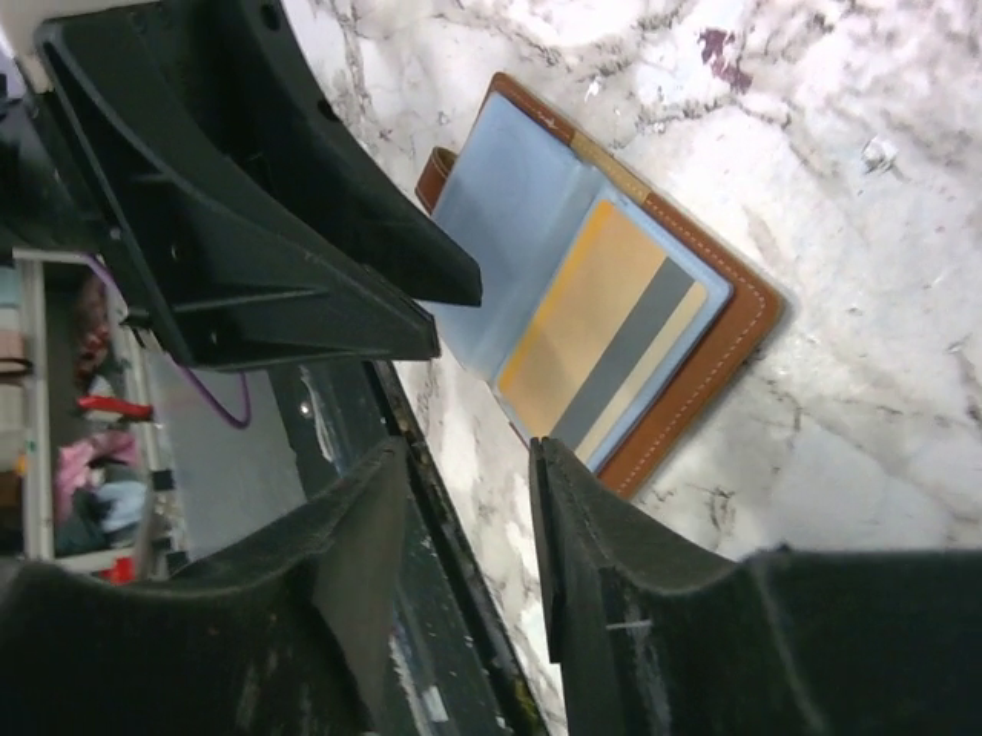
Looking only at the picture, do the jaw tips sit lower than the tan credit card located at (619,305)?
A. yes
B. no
A
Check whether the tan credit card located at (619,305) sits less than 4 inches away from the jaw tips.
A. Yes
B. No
A
